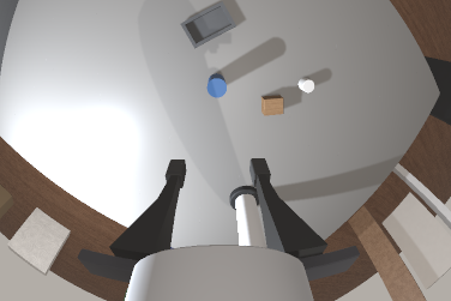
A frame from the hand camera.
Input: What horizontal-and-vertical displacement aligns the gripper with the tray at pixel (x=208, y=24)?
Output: 1.9 cm to the left; 12.1 cm up
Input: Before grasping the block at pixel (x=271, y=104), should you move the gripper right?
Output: Yep
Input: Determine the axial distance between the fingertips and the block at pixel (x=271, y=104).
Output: 31.3 cm
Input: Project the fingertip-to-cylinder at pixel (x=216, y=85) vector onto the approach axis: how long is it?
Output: 26.6 cm
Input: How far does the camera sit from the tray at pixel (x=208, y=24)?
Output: 40.8 cm
